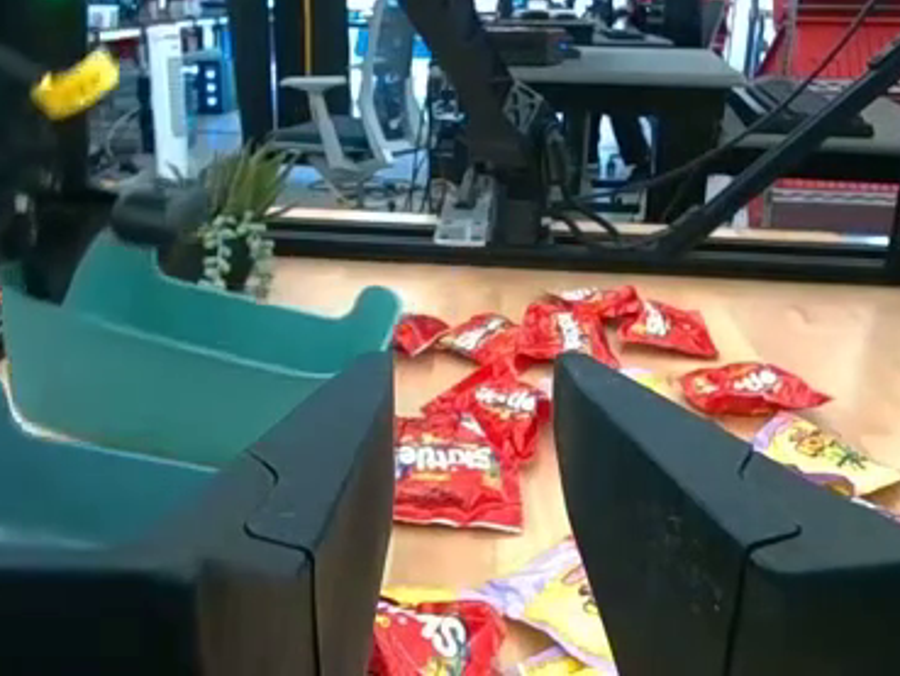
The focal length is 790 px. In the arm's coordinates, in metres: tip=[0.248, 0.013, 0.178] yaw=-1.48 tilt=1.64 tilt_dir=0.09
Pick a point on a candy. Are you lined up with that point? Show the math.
Candy: pixel (740, 391)
Where the gripper would land if lowered straight down: below the image
Gap right in the image ≈ 0.191 m
Gap up in the image ≈ 0.352 m
Image right, in the arm's axes = (cos(yaw), sin(yaw)) = (cos(-1.48), sin(-1.48)) = (0.091, -0.996)
Image up, in the arm's axes = (-sin(yaw), cos(yaw)) = (0.996, 0.091)
Move = gap right × image right + gap up × image up = 0.191 × (0.091, -0.996) + 0.352 × (0.996, 0.091) = (0.368, -0.158) m
New position = tip + move = (0.248, 0.013) + (0.368, -0.158) = (0.616, -0.145) m
Length of the move = √(0.368² + (-0.158)²) = 0.400 m
Lined up (within 0.02 m)? 0.400 ≥ 0.02, so no
